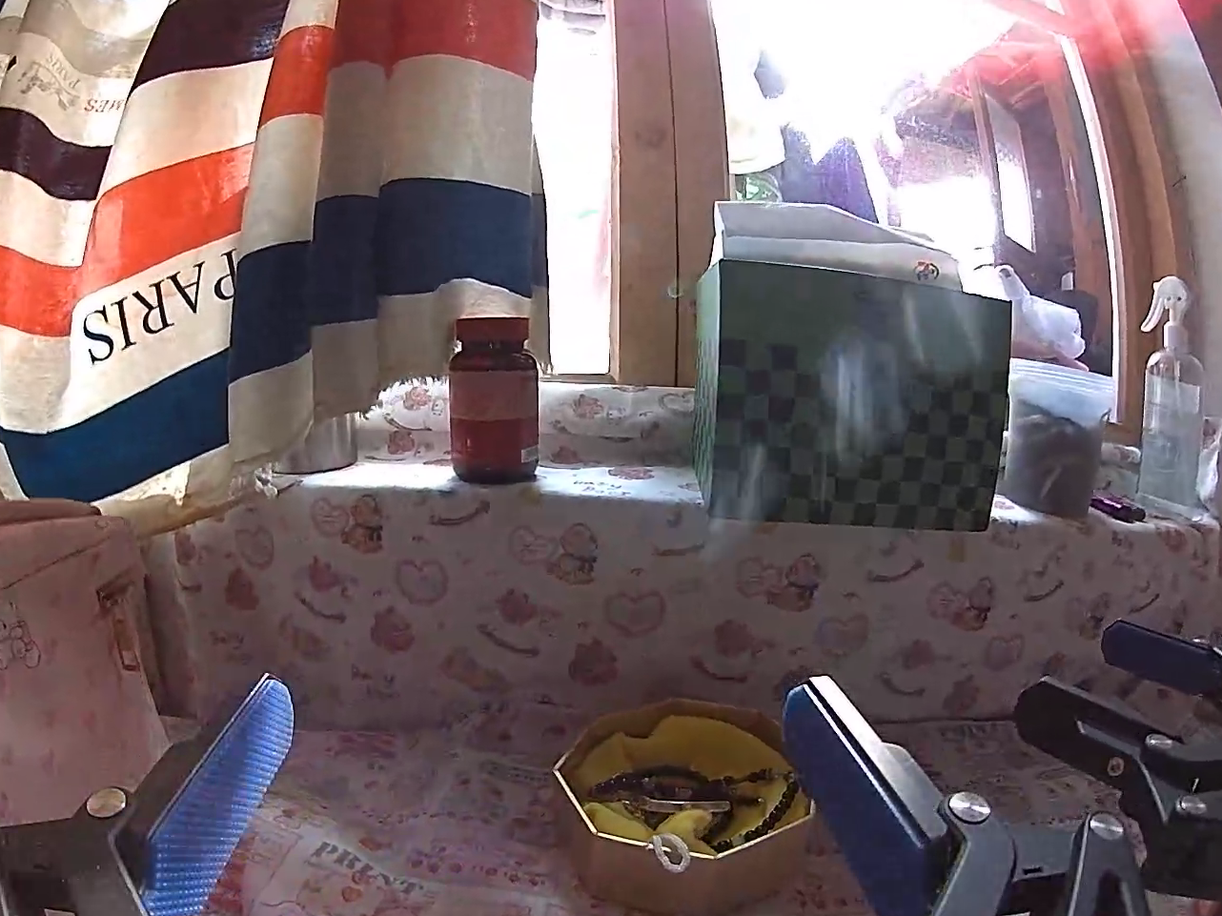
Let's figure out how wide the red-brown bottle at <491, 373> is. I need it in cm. ~5.4 centimeters.
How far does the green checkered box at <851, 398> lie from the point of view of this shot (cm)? ~26.3 centimeters.
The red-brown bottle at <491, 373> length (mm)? ~102 millimeters.
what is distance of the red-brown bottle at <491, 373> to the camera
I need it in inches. ~13.5 inches.
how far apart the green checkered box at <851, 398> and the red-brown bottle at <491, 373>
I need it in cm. ~20.5 centimeters.
